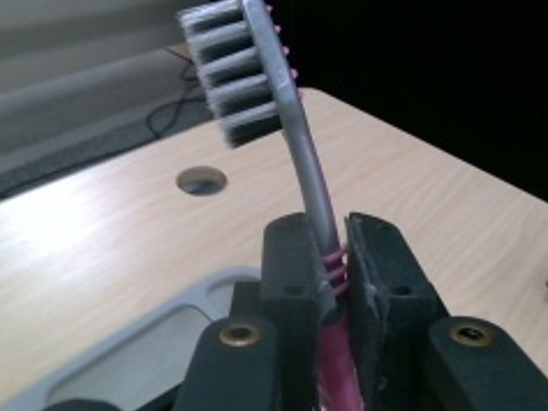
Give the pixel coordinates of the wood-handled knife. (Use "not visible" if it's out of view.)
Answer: not visible
